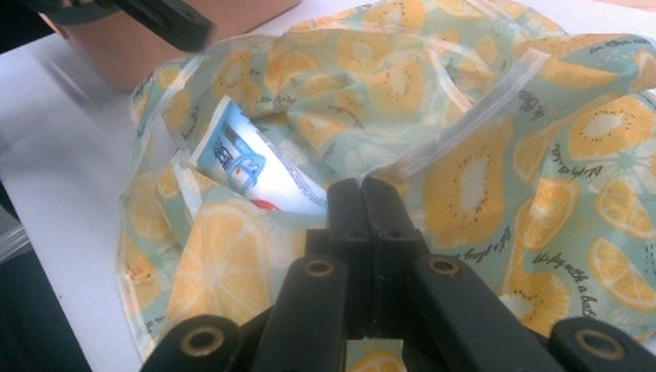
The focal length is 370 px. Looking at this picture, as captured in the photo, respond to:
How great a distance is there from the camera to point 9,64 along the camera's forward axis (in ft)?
1.347

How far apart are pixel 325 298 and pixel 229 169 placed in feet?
0.560

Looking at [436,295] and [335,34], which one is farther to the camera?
[335,34]

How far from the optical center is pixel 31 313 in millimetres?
315

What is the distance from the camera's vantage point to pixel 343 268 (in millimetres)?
71

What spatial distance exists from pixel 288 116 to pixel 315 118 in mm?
26

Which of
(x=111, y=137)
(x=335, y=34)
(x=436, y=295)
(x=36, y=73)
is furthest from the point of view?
(x=36, y=73)

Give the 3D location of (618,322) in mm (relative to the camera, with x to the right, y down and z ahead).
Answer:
(113, 53, 142)

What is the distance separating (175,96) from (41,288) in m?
0.243

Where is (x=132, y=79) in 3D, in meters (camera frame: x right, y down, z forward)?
(-0.182, -0.099, 0.338)

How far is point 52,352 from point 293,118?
27.4 cm

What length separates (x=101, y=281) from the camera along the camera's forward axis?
0.226 meters

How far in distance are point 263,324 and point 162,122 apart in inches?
7.63

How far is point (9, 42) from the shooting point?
478 millimetres

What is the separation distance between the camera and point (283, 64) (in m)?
0.272

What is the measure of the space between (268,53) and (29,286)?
30.7cm

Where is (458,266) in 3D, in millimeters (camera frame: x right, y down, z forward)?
(25, 16, 70)

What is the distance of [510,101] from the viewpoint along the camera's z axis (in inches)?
4.90

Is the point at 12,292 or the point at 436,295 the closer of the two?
the point at 436,295

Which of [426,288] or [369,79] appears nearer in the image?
[426,288]

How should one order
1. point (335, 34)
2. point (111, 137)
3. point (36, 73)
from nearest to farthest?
point (335, 34)
point (111, 137)
point (36, 73)

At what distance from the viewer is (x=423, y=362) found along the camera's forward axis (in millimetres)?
66

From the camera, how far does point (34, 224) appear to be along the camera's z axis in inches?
10.28
